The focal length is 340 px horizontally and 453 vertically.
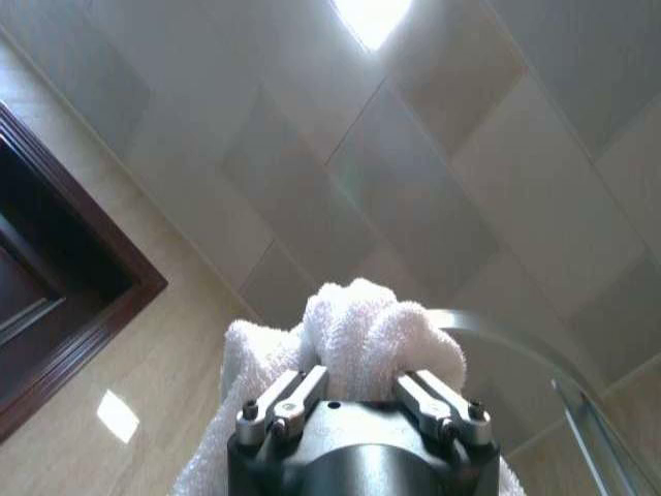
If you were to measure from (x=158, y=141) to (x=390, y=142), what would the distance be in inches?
34.36

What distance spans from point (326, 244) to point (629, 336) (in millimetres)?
1085

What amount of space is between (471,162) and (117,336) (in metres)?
1.174

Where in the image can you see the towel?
(357, 324)

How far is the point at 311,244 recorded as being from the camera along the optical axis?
4.180 feet

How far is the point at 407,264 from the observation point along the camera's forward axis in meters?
1.228

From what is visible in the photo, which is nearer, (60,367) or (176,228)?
(60,367)

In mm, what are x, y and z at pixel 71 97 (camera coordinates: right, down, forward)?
(-1018, -440, 1282)

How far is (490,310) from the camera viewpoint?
3.985 feet

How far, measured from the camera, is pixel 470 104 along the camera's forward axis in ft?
3.432

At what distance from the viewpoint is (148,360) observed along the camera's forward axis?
3.332 ft

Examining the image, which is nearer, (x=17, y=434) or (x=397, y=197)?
(x=17, y=434)

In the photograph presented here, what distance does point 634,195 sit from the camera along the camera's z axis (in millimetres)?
1027

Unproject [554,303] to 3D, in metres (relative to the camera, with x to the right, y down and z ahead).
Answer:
(0.770, 0.141, 1.170)

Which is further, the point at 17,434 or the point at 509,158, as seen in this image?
the point at 509,158

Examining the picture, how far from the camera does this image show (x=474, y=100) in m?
1.040

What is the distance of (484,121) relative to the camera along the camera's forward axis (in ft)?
3.448

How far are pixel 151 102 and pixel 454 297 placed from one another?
124.3 cm
